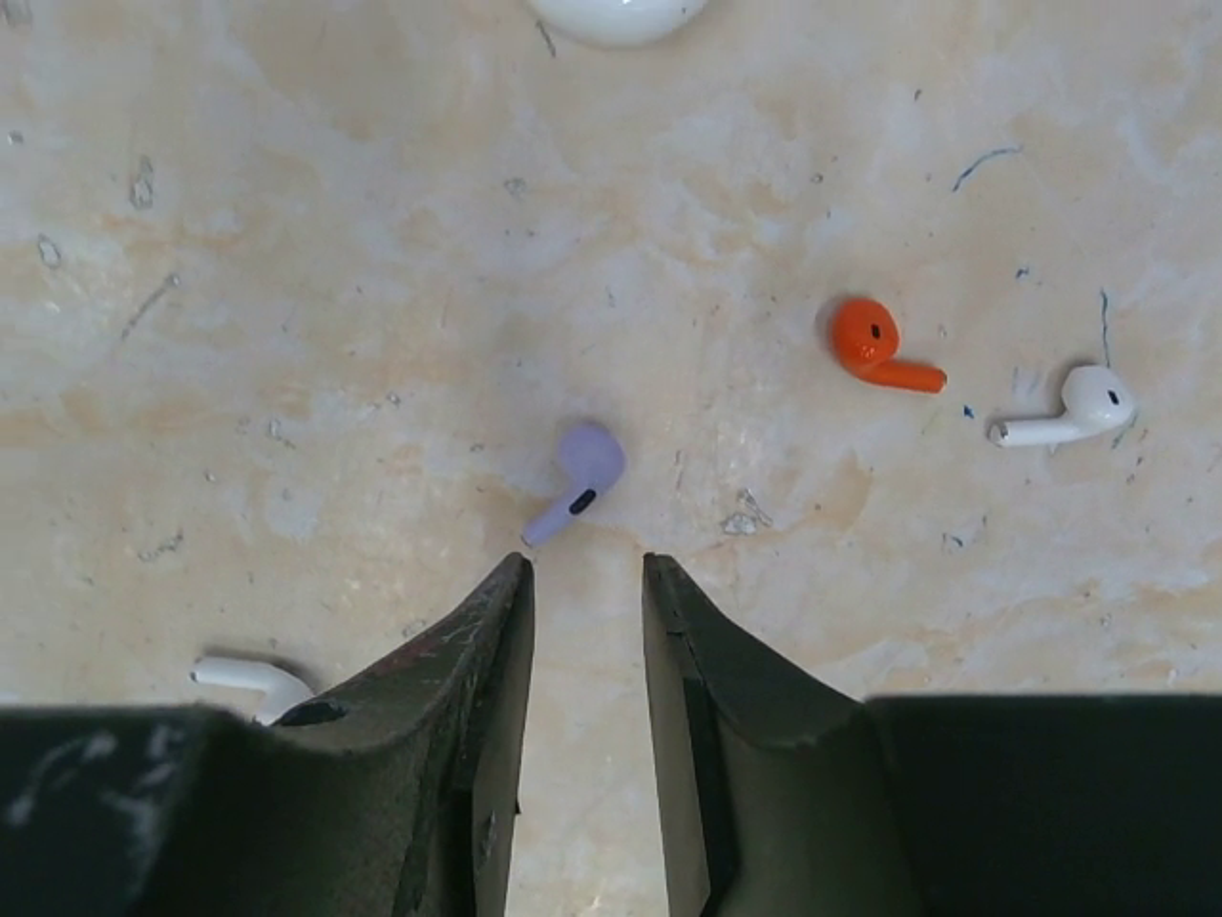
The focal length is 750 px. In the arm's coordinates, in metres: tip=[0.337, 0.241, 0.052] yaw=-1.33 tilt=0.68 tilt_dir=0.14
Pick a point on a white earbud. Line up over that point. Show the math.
White earbud: pixel (1100, 405)
Where the gripper would land: (582, 519)
Error right in the picture: about 0.124 m
Error up in the picture: about 0.029 m
Picture right, in the arm's axes = (cos(yaw), sin(yaw)) = (cos(-1.33), sin(-1.33)) = (0.238, -0.971)
Picture up, in the arm's axes = (-sin(yaw), cos(yaw)) = (0.971, 0.238)
Move = error right * picture right + error up * picture up = 0.124 * (0.238, -0.971) + 0.029 * (0.971, 0.238) = (0.058, -0.114) m
Goal = tip + move = (0.337, 0.241) + (0.058, -0.114) = (0.395, 0.127) m
Length of the move = sqrt(0.058^2 + (-0.114)^2) = 0.128 m
Lined up to begin with (within 0.02 m)? 0.128 >= 0.02, so no
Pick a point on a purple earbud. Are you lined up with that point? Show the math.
Purple earbud: pixel (592, 459)
Where the gripper would land: (582, 519)
Error right in the picture: about 0.002 m
Error up in the picture: about 0.015 m
Picture right, in the arm's axes = (cos(yaw), sin(yaw)) = (cos(-1.33), sin(-1.33)) = (0.238, -0.971)
Picture up, in the arm's axes = (-sin(yaw), cos(yaw)) = (0.971, 0.238)
Move = error right * picture right + error up * picture up = 0.002 * (0.238, -0.971) + 0.015 * (0.971, 0.238) = (0.015, 0.002) m
Goal = tip + move = (0.337, 0.241) + (0.015, 0.002) = (0.352, 0.243) m
Length of the move = sqrt(0.015^2 + 0.002^2) = 0.015 m
Lined up (within 0.02 m)? 0.015 < 0.02, so yes
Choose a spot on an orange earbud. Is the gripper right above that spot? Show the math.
Orange earbud: pixel (863, 325)
Where the gripper would land: (582, 519)
Error right in the picture: about 0.063 m
Error up in the picture: about 0.047 m
Picture right, in the arm's axes = (cos(yaw), sin(yaw)) = (cos(-1.33), sin(-1.33)) = (0.238, -0.971)
Picture up, in the arm's axes = (-sin(yaw), cos(yaw)) = (0.971, 0.238)
Move = error right * picture right + error up * picture up = 0.063 * (0.238, -0.971) + 0.047 * (0.971, 0.238) = (0.061, -0.050) m
Goal = tip + move = (0.337, 0.241) + (0.061, -0.050) = (0.398, 0.191) m
Length of the move = sqrt(0.061^2 + (-0.050)^2) = 0.079 m
Lined up (within 0.02 m)? 0.079 >= 0.02, so no
